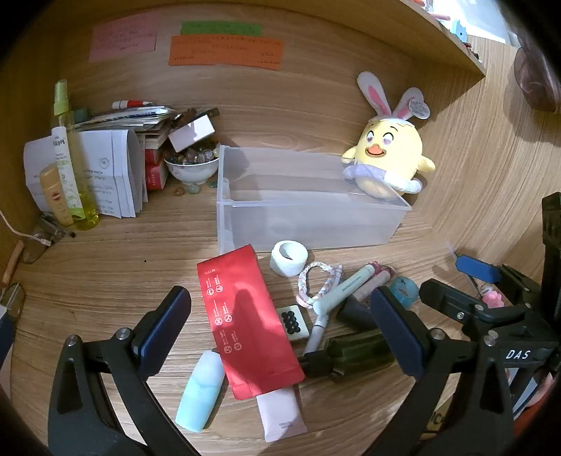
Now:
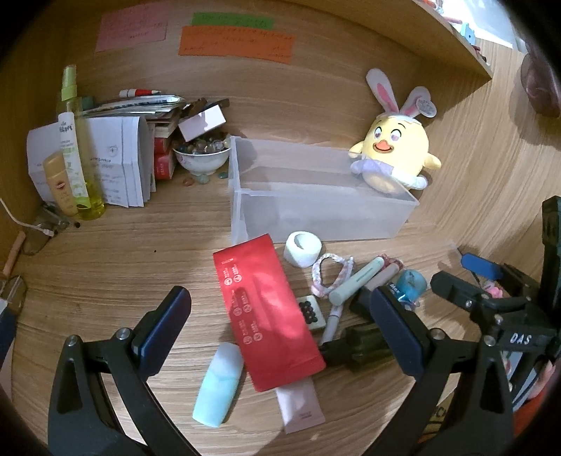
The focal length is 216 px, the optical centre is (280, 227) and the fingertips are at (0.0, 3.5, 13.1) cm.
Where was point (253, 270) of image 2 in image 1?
[235, 280]
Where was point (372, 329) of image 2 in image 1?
[355, 340]
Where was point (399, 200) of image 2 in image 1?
[391, 206]
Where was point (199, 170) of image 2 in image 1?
[189, 180]
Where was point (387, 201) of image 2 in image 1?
[379, 207]
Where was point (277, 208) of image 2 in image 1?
[265, 216]
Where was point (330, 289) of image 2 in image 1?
[315, 299]
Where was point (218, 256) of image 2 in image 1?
[201, 266]
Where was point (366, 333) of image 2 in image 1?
[348, 345]
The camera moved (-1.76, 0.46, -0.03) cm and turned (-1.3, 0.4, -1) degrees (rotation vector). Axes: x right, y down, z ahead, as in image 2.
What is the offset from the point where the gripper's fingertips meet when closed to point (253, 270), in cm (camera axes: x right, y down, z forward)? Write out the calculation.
Same point in image 1: (235, 280)
Lens distortion: too large to triangulate
Depth by eye ≈ 17.3 cm
Right of the camera = (x − centre x) × depth ÷ focal length = (253 − 280) × 17.3 ÷ 216 = -2.2 cm
Down from the camera = (y − centre y) × depth ÷ focal length = (270 − 227) × 17.3 ÷ 216 = 3.4 cm
From the fingertips = (right, down, depth) − fingertips = (-2.2, 3.4, 17.3) − (0.0, 3.5, 13.1) = (-2.2, -0.1, 4.2) cm
Between the fingers? no
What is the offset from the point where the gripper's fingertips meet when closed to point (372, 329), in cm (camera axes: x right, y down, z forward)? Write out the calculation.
Same point in image 1: (355, 340)
Lens distortion: too large to triangulate
Depth by eye ≈ 14.7 cm
Right of the camera ≈ 7.4 cm
Down from the camera ≈ 8.2 cm
From the fingertips = (right, down, depth) − fingertips = (7.4, 8.2, 14.7) − (0.0, 3.5, 13.1) = (7.4, 4.7, 1.6) cm
Between the fingers? no
